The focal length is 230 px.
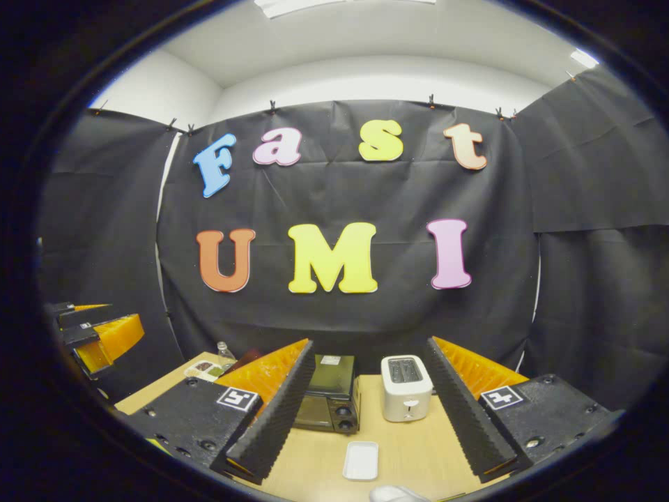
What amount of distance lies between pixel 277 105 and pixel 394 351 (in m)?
1.503

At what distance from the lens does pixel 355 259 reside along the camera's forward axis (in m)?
0.850

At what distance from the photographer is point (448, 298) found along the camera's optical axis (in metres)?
0.771

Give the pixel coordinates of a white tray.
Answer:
(360,461)

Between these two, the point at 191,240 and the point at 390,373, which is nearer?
the point at 390,373

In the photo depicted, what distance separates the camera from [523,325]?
68.3 centimetres

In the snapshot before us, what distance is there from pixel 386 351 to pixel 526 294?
26.91 inches

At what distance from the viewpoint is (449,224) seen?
30.79 inches

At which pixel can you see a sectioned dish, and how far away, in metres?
[203, 368], 0.666 metres

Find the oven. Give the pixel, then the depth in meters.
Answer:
[330, 394], 0.410 meters

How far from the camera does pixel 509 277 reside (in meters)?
0.715

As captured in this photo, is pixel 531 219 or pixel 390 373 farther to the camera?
pixel 531 219

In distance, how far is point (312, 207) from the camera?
0.887 metres

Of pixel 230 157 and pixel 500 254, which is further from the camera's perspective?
pixel 230 157

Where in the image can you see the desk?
(400, 453)

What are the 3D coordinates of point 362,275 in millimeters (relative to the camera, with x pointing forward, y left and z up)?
(842, -104, -107)

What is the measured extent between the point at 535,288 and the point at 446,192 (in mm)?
646

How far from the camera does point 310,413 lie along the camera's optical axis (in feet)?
1.336

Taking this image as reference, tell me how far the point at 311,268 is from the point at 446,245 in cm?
53.5

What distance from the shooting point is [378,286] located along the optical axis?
0.825 meters

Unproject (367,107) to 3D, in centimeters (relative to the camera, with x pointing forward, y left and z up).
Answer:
(87.1, -13.5, 79.7)
